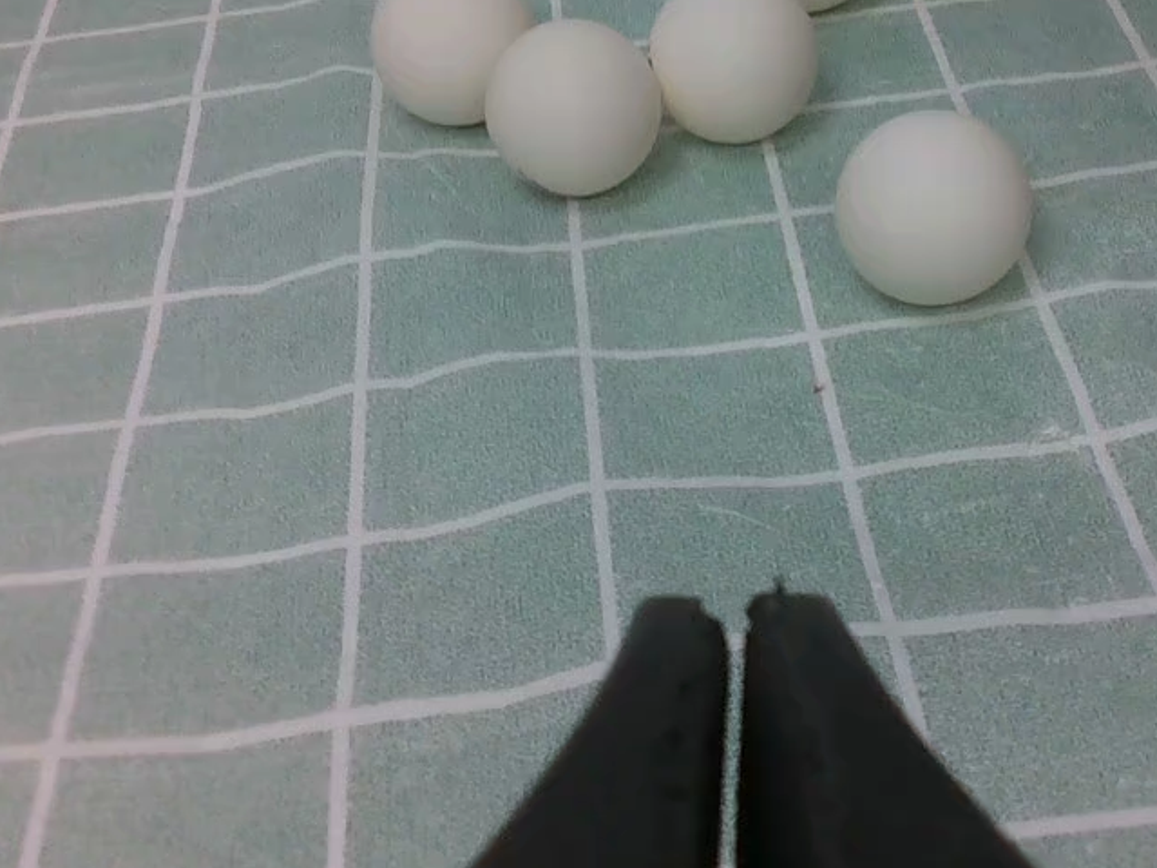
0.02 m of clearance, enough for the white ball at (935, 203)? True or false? False
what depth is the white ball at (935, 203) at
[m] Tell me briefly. From where the picture was taken, the white ball at (935, 203) is about 0.32 m away.
